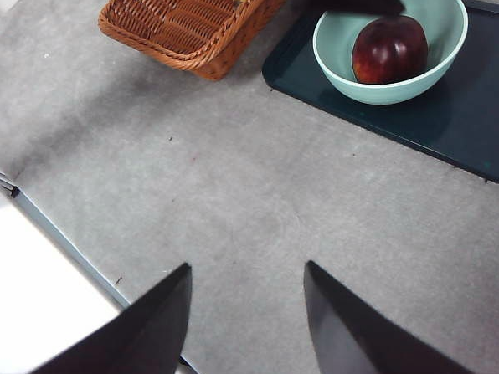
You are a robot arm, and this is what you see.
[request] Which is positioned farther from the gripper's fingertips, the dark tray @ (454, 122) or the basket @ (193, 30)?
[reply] the basket
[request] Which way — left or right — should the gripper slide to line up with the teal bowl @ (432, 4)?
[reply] right
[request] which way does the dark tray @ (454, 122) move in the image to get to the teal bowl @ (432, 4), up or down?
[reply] up
